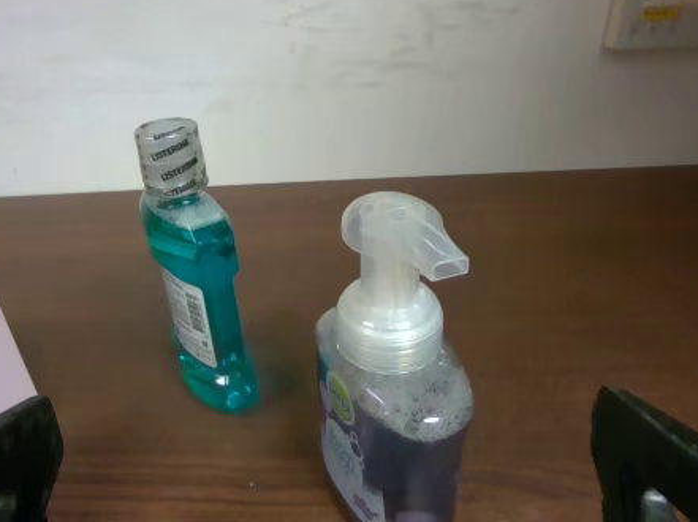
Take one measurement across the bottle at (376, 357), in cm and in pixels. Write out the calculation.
Real size ≈ 5.3 cm
Endpoints: (319, 359), (455, 355)
Size in pixels = sqrt((455 - 319)^2 + (359 - 355)^2) = 136 px
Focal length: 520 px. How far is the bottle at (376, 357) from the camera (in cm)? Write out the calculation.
Distance from the camera = focal length * real size / size in pixels = 520 * 5.3 / 136 = 20.3 cm
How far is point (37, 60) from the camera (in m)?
0.56
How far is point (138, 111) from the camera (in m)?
0.58
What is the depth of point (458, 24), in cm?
53.7
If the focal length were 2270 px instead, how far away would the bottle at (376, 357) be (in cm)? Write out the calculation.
Distance from the camera = focal length * real size / size in pixels = 2270 * 5.3 / 136 = 88.5 cm
